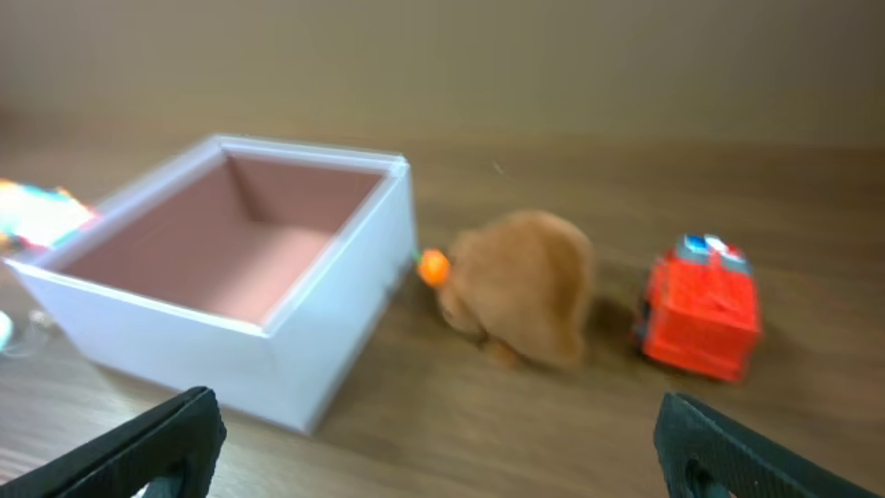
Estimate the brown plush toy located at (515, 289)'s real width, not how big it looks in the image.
I'd put it at 3.7 inches.

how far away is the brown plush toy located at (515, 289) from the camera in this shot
10.8 inches.

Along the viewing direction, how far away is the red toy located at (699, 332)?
Estimated at 10.0 inches.

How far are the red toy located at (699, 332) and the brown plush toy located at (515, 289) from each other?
About 4.2 inches apart.

